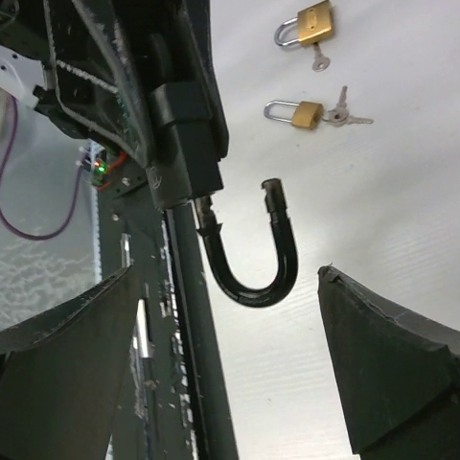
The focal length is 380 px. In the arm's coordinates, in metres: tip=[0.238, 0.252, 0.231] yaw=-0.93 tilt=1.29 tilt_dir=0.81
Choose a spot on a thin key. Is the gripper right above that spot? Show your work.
Thin key: pixel (321, 61)
Spot straight below the gripper: (244, 280)
Offset right in the image ≈ 0.000 m
Offset up in the image ≈ 0.297 m
Image right, in the arm's axes = (cos(yaw), sin(yaw)) = (cos(-0.93), sin(-0.93)) = (0.598, -0.802)
Image up, in the arm's axes = (-sin(yaw), cos(yaw)) = (0.802, 0.598)
Move = offset right * image right + offset up * image up = 0.000 * (0.598, -0.802) + 0.297 * (0.802, 0.598) = (0.238, 0.178) m
Goal = tip + move = (0.238, 0.252) + (0.238, 0.178) = (0.476, 0.430) m
Distance to move = sqrt(0.238^2 + 0.178^2) = 0.297 m
Lined up (within 0.02 m)? 0.297 >= 0.02, so no
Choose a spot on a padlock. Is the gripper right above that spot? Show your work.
Padlock: pixel (314, 19)
Spot straight below the gripper: (244, 280)
Offset right in the image ≈ 0.001 m
Offset up in the image ≈ 0.346 m
Image right, in the arm's axes = (cos(yaw), sin(yaw)) = (cos(-0.93), sin(-0.93)) = (0.598, -0.802)
Image up, in the arm's axes = (-sin(yaw), cos(yaw)) = (0.802, 0.598)
Move = offset right * image right + offset up * image up = 0.001 * (0.598, -0.802) + 0.346 * (0.802, 0.598) = (0.278, 0.206) m
Goal = tip + move = (0.238, 0.252) + (0.278, 0.206) = (0.516, 0.458) m
Distance to move = sqrt(0.278^2 + 0.206^2) = 0.346 m
Lined up (within 0.02 m)? 0.346 >= 0.02, so no
